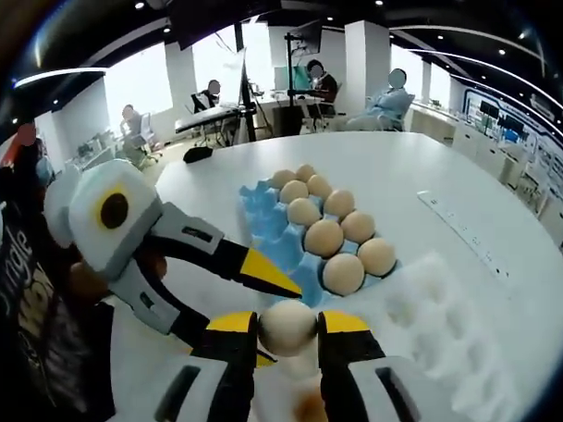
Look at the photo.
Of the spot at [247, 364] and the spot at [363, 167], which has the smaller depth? The spot at [247, 364]
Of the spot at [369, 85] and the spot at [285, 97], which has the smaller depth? The spot at [285, 97]
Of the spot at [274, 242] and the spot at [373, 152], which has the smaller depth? The spot at [274, 242]
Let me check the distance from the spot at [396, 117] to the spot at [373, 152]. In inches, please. 63.5 inches
